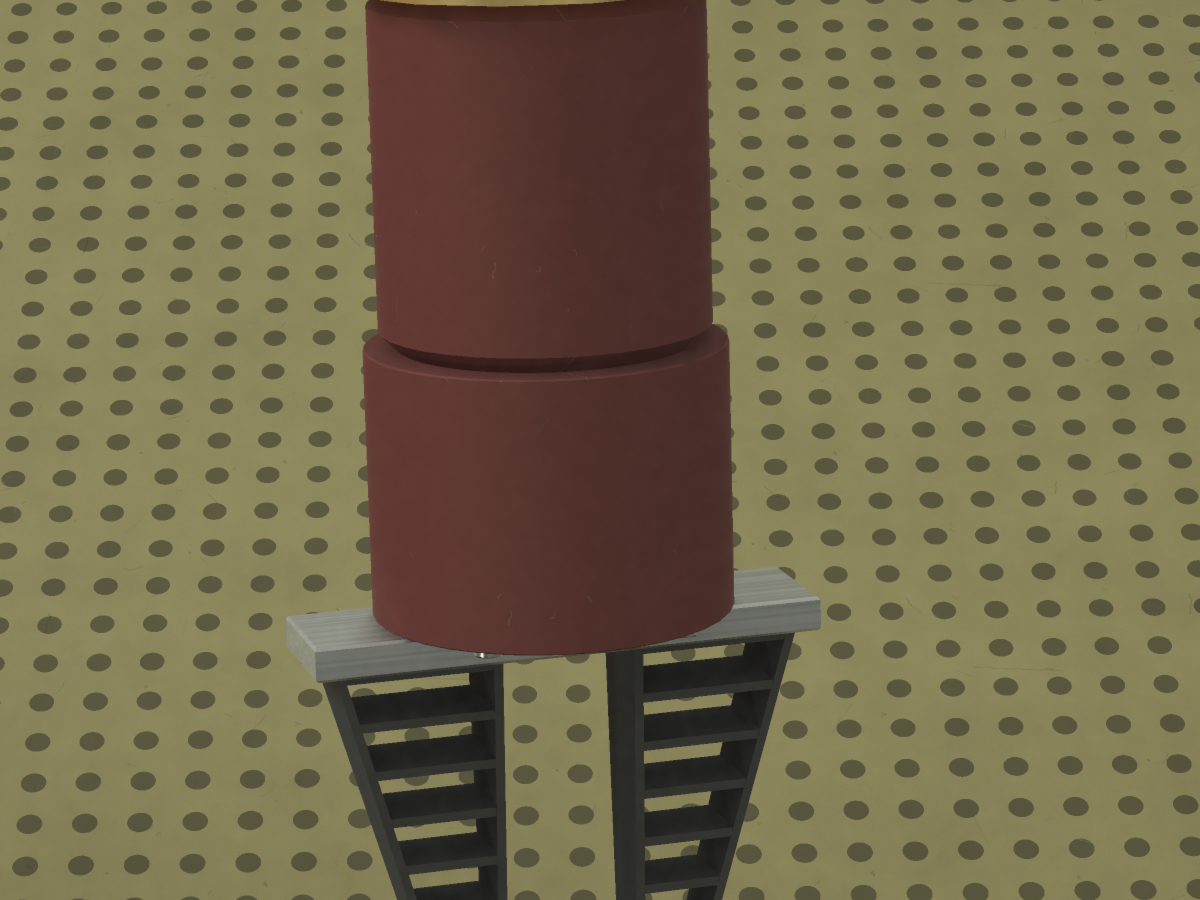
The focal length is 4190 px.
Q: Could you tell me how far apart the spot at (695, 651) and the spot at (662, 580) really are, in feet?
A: 5.4 feet
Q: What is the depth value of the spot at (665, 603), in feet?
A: 2.3 feet
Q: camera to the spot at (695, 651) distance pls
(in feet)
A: 7.7 feet
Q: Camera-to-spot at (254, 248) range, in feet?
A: 8.5 feet
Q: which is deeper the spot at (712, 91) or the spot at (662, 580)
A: the spot at (712, 91)
